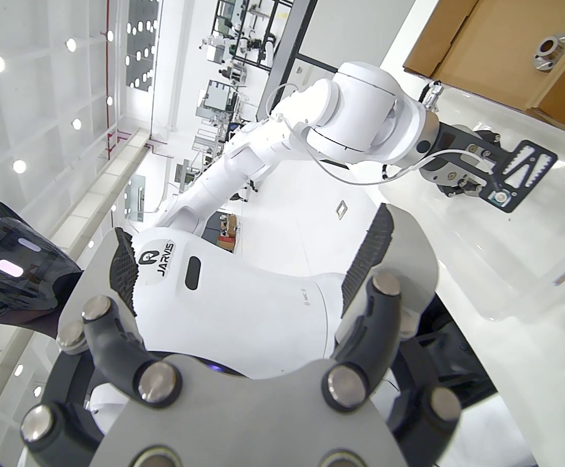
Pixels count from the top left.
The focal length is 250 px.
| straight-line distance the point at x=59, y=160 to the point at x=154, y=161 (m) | 1.82 |
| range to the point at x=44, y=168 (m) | 3.61 |
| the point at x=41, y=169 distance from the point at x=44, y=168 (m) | 0.04 |
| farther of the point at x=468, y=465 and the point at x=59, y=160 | point at x=59, y=160 |
